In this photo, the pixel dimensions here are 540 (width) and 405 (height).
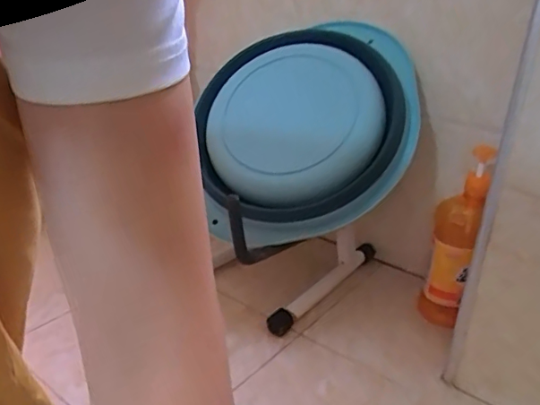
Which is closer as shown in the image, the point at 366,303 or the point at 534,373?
the point at 534,373

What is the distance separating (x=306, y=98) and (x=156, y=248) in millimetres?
622

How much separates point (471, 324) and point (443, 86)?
0.374 meters

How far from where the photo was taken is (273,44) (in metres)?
0.875

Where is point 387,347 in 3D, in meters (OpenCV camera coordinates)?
(0.172, 0.212, 0.754)

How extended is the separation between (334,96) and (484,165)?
0.786 feet

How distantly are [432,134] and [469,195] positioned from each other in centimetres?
14.1

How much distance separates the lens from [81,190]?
0.714 ft

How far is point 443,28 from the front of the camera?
0.799 meters

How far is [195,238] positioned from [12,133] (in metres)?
0.100

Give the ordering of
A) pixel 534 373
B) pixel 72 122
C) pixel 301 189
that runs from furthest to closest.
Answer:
pixel 301 189 > pixel 534 373 > pixel 72 122

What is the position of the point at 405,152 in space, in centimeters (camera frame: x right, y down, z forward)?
(18.7, -6.9, 71.2)

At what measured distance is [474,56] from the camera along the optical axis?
748mm

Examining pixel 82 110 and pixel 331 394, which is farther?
pixel 331 394

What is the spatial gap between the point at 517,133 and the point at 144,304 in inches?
18.25

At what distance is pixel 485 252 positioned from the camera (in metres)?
0.605

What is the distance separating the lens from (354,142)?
737 millimetres

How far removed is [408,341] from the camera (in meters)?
0.764

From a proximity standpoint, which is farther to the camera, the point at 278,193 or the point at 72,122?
the point at 278,193

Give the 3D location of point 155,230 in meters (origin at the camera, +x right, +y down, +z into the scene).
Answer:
(-0.051, 0.012, 0.227)

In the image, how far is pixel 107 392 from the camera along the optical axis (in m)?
0.235

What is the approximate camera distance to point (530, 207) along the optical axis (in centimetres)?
55.8

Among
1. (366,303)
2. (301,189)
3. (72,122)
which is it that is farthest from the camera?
(366,303)
